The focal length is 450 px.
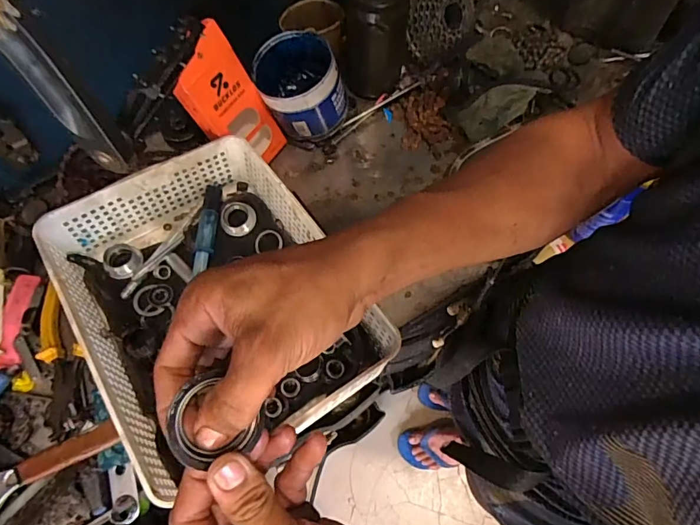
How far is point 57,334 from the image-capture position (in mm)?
521

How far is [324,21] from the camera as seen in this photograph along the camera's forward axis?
57.1 centimetres

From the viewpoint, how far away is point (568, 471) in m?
0.31

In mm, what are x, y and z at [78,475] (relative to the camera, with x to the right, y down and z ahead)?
(-276, 215, 456)

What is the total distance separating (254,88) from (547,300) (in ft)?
1.33

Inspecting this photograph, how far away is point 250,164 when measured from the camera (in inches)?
21.65

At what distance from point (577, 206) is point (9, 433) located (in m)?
0.61

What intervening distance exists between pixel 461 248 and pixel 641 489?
175 mm

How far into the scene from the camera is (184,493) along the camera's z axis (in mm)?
233

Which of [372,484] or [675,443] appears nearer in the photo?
[675,443]

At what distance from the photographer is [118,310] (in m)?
0.49

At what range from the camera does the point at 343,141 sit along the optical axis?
61.9 cm

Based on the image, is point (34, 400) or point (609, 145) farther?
point (34, 400)

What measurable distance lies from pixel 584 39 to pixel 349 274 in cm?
63.2

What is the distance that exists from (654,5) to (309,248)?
0.61 m

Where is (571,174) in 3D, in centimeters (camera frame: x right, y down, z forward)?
(15.3, -6.2, 31.0)

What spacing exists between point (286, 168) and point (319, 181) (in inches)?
2.03

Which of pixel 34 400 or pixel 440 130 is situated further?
pixel 440 130

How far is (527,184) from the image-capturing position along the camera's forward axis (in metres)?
0.30

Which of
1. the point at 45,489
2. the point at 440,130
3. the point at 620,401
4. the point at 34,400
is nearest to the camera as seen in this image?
the point at 620,401

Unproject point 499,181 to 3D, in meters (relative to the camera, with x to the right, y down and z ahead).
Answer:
(0.099, -0.054, 0.295)

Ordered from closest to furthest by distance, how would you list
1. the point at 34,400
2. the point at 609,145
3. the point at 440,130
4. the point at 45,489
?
the point at 609,145 < the point at 45,489 < the point at 34,400 < the point at 440,130

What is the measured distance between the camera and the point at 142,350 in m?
0.44
